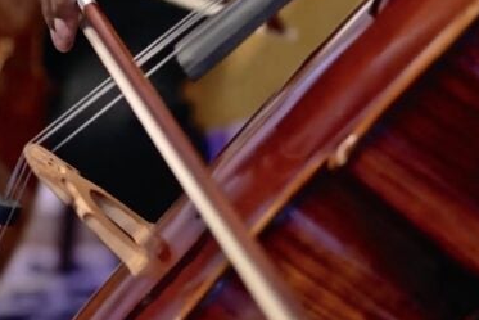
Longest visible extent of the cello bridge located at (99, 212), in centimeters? 9.0 cm
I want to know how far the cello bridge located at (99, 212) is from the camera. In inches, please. 39.0 in
